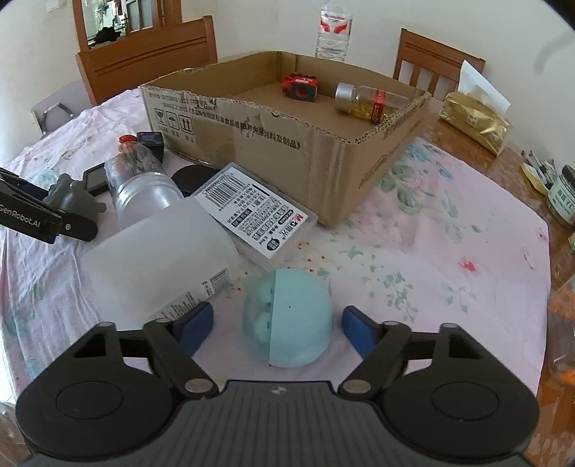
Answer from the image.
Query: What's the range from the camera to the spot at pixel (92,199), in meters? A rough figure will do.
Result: 0.19 meters.
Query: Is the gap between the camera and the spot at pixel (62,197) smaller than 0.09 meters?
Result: Nope.
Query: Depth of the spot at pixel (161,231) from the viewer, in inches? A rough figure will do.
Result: 5 inches.
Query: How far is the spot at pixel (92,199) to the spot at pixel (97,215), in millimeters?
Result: 16 millimeters.
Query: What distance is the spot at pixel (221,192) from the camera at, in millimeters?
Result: 196 millimeters.
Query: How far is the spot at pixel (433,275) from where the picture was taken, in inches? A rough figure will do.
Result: 7 inches.
